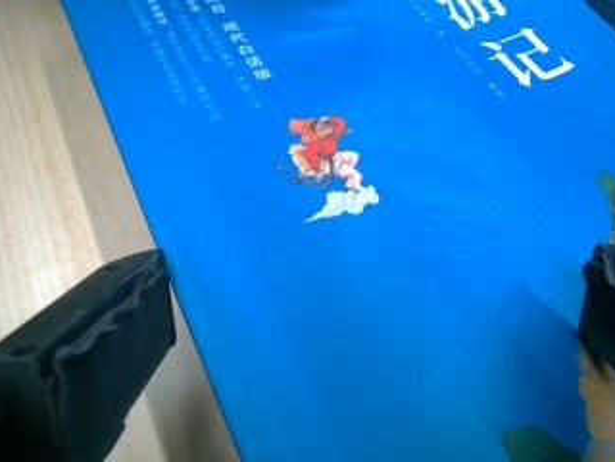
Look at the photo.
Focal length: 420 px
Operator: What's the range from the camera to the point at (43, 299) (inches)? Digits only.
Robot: 4.6
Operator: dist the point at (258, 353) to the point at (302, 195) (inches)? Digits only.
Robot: 1.5
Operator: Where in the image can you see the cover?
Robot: (366, 241)
